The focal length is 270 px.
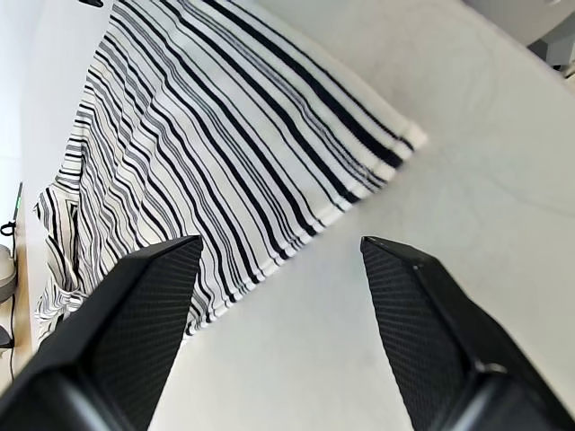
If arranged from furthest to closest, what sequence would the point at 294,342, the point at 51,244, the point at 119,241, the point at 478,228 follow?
1. the point at 51,244
2. the point at 119,241
3. the point at 294,342
4. the point at 478,228

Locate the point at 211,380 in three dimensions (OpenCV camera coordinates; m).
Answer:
(-0.052, 0.099, 0.181)

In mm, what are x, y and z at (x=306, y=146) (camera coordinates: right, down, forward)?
(8, -39, 125)

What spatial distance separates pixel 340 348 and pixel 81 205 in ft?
1.163

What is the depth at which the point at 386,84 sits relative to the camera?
4.30 inches

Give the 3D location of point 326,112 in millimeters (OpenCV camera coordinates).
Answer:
(16, -52, 120)

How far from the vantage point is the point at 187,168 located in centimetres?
18.5

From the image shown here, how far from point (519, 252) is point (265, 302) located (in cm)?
11.3

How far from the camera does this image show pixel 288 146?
0.132 metres

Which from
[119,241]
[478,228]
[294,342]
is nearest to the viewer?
[478,228]

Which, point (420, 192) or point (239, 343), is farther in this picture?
point (239, 343)

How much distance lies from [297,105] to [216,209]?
78mm

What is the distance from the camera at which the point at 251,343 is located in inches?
6.24

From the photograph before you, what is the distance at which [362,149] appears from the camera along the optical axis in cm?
10.9

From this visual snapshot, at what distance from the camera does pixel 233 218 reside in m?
0.160

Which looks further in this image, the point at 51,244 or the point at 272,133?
the point at 51,244

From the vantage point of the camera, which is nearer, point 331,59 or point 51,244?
point 331,59

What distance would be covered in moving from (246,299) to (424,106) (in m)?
0.129

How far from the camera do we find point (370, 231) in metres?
0.112

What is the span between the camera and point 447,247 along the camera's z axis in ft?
0.321

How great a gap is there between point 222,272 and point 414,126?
12.9 centimetres

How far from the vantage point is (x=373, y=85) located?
4.42 inches
